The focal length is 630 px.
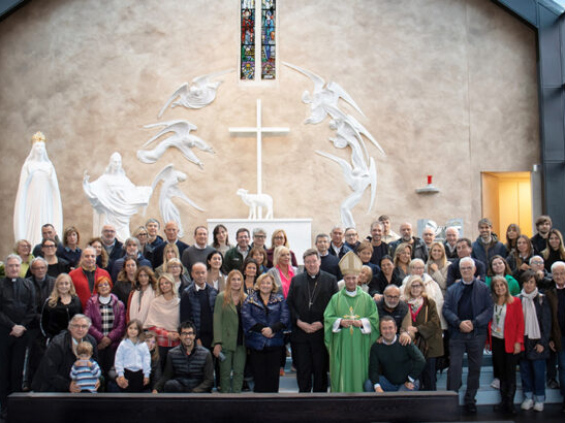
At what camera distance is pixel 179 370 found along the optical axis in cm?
493

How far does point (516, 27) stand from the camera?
11.3 m

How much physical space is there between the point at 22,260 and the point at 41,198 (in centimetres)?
233

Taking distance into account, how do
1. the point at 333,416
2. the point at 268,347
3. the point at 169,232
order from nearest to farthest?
the point at 333,416 → the point at 268,347 → the point at 169,232

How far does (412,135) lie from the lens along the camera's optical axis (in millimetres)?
11267

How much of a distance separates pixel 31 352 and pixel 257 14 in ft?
26.2

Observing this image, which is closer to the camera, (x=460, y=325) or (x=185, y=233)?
(x=460, y=325)

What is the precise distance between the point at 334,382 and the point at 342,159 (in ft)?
21.8

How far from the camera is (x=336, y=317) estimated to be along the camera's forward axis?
495cm

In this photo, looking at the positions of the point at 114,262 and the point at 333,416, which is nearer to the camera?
the point at 333,416

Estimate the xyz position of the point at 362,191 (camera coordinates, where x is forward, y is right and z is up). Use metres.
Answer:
(11.11, 1.39, 0.35)

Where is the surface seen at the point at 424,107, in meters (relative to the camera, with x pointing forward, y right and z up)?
(11.30, 2.51, 1.84)

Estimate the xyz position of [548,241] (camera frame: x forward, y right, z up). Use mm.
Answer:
(6133, 2562, -293)

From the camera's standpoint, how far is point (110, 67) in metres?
11.3

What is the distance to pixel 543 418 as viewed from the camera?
5.11 m

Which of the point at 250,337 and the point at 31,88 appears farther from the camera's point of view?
the point at 31,88

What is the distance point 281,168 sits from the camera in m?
11.3

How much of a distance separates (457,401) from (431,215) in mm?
8156

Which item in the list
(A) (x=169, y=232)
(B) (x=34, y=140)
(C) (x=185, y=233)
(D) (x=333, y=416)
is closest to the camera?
(D) (x=333, y=416)

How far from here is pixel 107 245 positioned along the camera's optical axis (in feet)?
20.3

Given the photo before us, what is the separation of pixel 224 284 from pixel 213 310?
1.38 ft

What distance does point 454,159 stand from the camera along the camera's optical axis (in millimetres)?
11220

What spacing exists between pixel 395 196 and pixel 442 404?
26.7 feet
